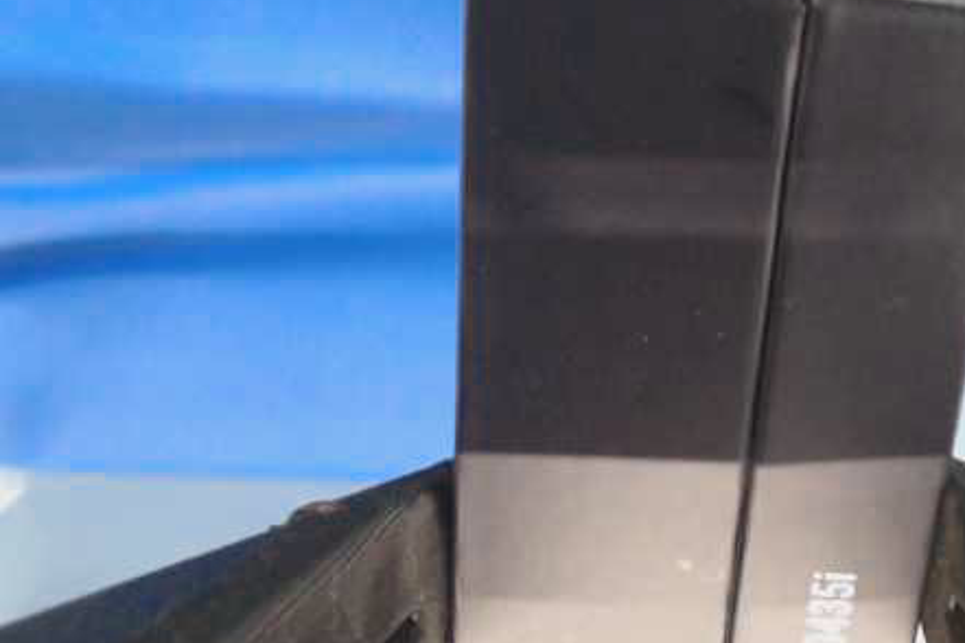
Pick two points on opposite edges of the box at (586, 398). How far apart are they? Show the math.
Actual span ≈ 2.9 cm
Edges: (461, 395), (752, 402)
Span in pixels = √((752 - 461)² + (402 - 395)²) = 291 px
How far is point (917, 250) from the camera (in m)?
0.135
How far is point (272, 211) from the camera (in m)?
0.363
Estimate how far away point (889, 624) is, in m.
0.151
